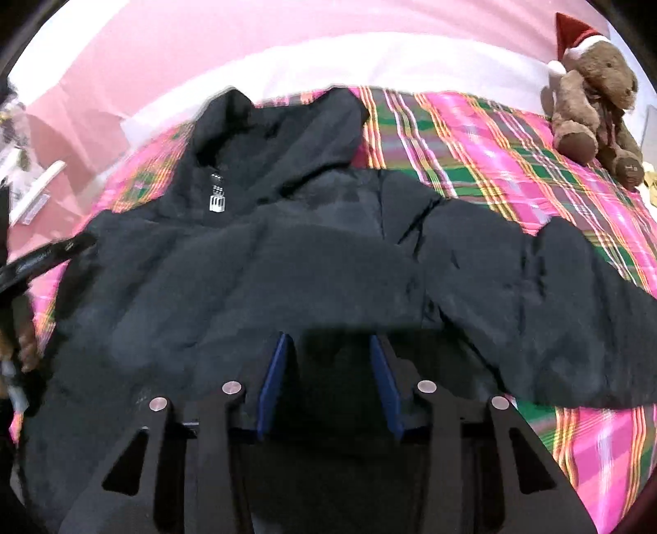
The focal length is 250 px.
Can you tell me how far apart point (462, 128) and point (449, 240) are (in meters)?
0.362

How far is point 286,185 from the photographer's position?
223 mm

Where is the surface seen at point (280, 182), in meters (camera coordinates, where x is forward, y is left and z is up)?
(0.225, 0.044, 0.088)

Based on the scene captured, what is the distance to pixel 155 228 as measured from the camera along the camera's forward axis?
202 millimetres

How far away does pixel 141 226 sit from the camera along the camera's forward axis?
0.207 meters

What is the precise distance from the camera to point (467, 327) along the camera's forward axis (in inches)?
4.97

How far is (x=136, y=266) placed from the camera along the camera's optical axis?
0.552 feet

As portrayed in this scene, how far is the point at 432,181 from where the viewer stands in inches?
10.79

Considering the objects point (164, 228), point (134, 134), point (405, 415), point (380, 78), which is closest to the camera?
point (405, 415)

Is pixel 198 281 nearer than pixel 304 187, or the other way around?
pixel 198 281

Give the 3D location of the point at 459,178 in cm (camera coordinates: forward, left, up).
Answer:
(27.1, -16.6, 12.3)

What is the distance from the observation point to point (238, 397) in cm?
6.8

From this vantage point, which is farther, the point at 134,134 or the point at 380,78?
the point at 134,134

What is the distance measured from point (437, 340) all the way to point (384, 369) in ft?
0.194

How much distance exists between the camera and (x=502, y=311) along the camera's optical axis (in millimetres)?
123

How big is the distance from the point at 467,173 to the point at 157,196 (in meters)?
0.496

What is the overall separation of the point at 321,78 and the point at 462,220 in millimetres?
574

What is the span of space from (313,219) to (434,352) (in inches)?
5.17

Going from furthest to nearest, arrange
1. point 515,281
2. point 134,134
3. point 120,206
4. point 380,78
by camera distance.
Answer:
point 134,134
point 380,78
point 120,206
point 515,281

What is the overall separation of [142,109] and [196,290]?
34.46 inches

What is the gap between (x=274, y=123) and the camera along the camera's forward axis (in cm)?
33.9

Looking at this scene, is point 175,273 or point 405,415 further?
point 175,273

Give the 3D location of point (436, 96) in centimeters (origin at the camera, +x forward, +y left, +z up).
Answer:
(45.2, -26.2, 42.9)
